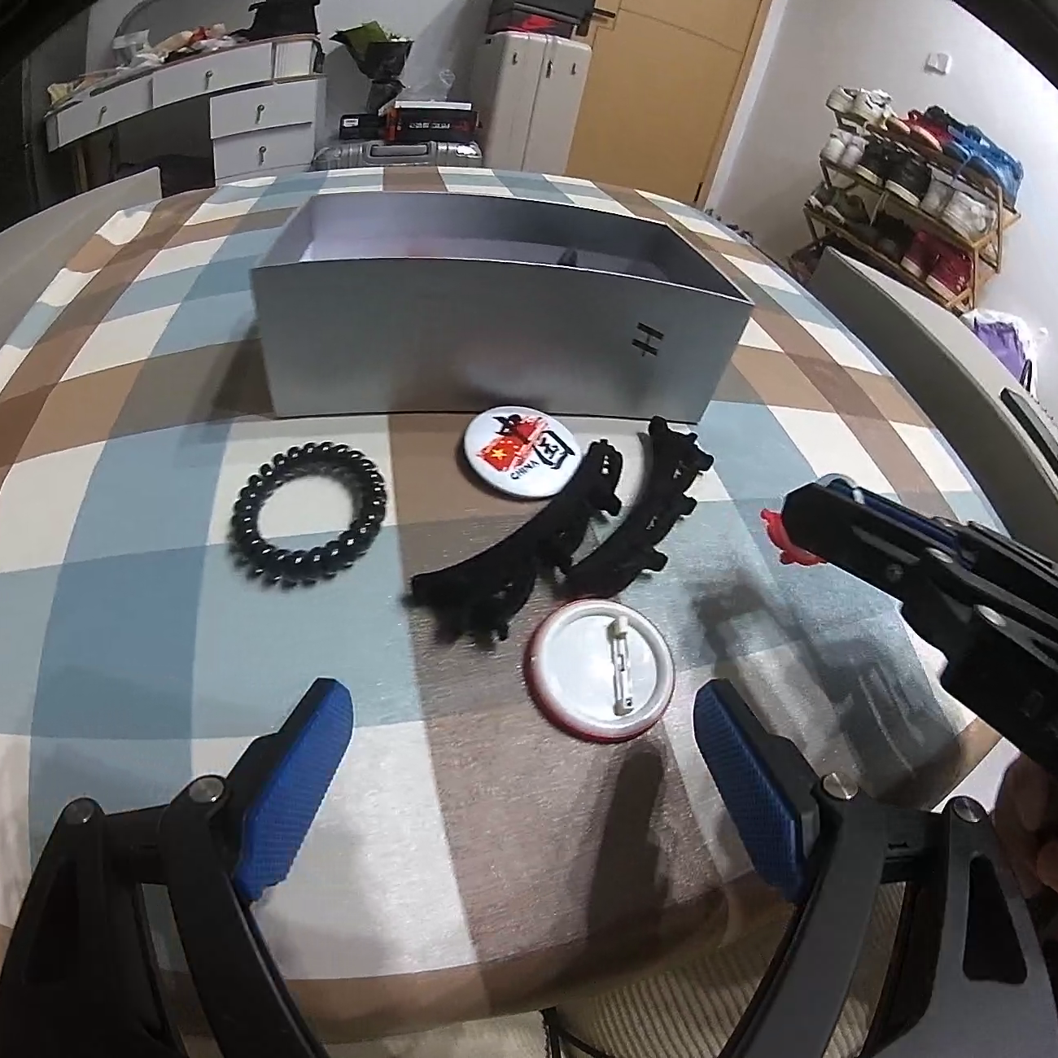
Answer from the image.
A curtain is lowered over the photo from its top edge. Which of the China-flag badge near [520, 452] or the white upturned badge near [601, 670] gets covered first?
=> the China-flag badge
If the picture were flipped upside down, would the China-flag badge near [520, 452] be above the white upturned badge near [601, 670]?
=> no
